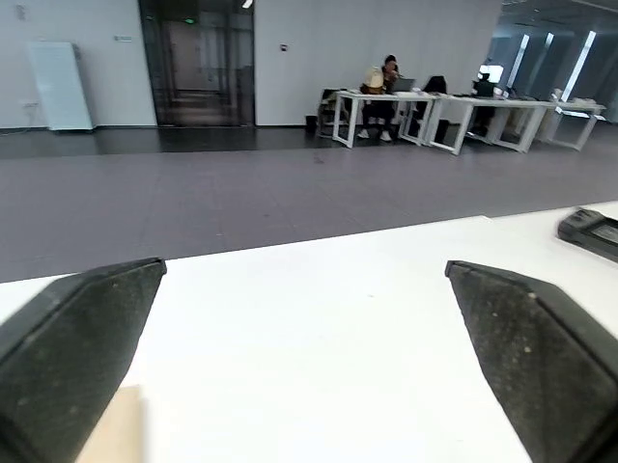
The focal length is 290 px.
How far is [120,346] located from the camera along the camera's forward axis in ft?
0.24

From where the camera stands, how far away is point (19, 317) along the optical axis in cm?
5.4

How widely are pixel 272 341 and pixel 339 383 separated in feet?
0.24

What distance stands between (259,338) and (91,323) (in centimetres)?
23.9

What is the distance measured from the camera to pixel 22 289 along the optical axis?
0.33 m

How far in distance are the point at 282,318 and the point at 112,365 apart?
0.815 feet

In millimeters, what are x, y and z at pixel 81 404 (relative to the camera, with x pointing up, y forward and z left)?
(-32, 60, 47)

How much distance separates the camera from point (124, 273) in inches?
3.05

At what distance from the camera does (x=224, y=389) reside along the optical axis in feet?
0.80

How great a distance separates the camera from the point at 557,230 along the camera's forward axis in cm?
49.3

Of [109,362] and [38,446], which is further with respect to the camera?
[109,362]

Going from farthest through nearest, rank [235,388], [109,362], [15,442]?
[235,388], [109,362], [15,442]

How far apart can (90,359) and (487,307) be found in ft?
0.31

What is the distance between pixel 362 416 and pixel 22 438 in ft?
0.74

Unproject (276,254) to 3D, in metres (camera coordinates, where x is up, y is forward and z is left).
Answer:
(-0.008, 0.419, 0.044)

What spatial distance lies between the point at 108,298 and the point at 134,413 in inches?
8.09

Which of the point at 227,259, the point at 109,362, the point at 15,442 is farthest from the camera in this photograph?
the point at 227,259

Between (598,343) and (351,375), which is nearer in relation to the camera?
(598,343)

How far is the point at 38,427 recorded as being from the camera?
0.163 ft

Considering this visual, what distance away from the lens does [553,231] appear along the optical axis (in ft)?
1.67

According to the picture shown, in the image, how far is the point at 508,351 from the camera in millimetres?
68

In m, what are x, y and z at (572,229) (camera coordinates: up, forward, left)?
(0.032, 0.475, -0.430)

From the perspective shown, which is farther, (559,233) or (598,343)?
(559,233)
